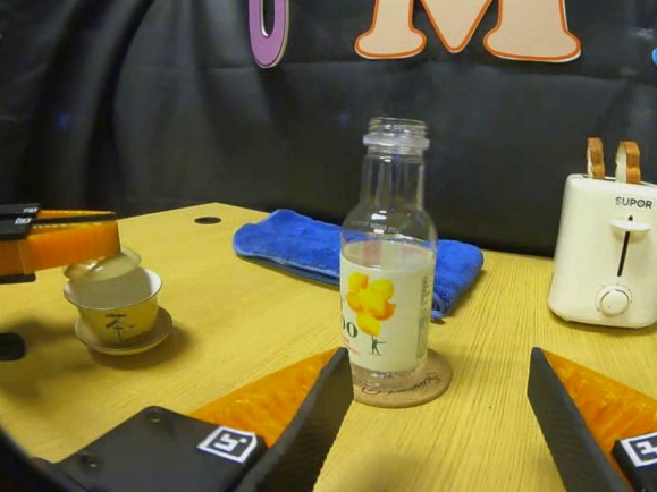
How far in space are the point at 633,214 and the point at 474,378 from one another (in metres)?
0.211

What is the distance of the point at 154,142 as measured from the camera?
109.5cm

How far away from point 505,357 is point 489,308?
10.9 cm

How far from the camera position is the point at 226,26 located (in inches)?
31.10

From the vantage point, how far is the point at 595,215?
0.859ft

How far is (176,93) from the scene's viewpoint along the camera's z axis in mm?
990

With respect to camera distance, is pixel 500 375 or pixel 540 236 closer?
pixel 500 375

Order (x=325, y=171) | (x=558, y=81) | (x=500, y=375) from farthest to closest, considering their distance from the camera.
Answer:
1. (x=325, y=171)
2. (x=558, y=81)
3. (x=500, y=375)

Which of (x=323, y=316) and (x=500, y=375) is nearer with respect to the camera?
(x=500, y=375)

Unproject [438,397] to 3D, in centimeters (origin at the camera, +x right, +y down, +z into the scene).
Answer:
(6.8, 12.3, 23.0)

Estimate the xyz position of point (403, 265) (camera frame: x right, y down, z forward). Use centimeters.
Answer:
(4.2, 1.3, 20.4)

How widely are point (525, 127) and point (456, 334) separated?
1.218ft

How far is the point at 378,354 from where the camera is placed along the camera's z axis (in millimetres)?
227

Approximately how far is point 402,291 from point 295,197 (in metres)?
0.612

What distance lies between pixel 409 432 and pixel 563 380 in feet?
0.419

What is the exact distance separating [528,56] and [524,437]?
21.60 inches

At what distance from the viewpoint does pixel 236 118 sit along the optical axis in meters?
0.836

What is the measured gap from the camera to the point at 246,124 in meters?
0.815

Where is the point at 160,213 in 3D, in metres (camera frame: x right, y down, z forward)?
(-0.435, -0.074, 0.857)

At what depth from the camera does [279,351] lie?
292 millimetres

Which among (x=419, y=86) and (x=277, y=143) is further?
(x=277, y=143)

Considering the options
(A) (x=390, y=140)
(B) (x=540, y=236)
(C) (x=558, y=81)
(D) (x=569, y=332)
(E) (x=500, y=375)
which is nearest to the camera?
(A) (x=390, y=140)

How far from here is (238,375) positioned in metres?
0.257
